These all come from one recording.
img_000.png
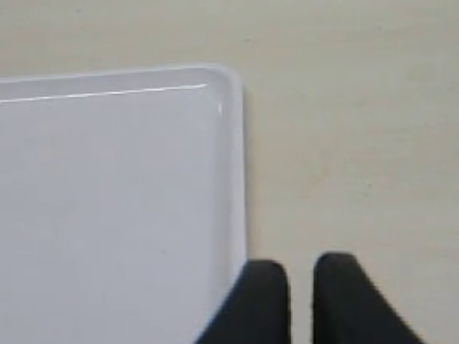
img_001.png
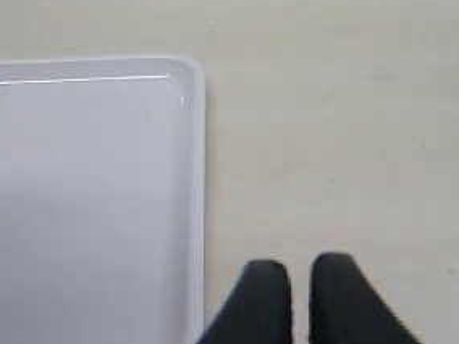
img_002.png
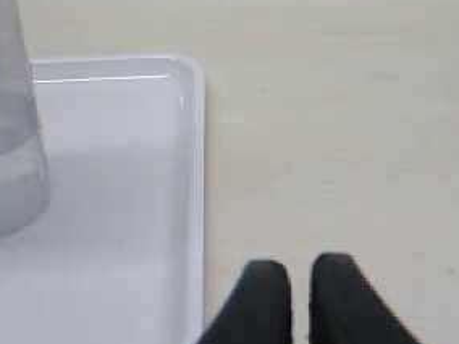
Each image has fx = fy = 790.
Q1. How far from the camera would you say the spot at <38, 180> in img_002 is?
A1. I'd estimate 39.9 cm.

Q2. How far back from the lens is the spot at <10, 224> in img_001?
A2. The camera is 40.6 cm from the spot at <10, 224> in img_001.

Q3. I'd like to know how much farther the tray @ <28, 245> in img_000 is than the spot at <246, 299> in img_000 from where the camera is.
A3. My estimate is 32.7 cm.

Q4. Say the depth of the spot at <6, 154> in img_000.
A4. About 49.3 cm from the camera.

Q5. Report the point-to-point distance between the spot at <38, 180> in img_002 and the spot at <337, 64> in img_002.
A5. It's about 21.6 cm.

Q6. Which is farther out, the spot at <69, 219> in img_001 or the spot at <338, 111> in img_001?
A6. The spot at <338, 111> in img_001 lies farther out.

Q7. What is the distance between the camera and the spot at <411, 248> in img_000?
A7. 39.5 cm or so.

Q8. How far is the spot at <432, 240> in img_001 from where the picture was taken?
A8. Close to 38.6 cm.

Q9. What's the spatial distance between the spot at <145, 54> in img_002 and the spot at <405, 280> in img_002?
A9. Approximately 23.8 cm.

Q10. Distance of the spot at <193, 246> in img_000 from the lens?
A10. That's 41.2 cm.

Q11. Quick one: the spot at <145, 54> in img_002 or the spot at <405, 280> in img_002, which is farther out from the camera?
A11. The spot at <145, 54> in img_002, I'd say.

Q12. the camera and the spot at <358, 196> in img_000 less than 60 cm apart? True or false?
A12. True

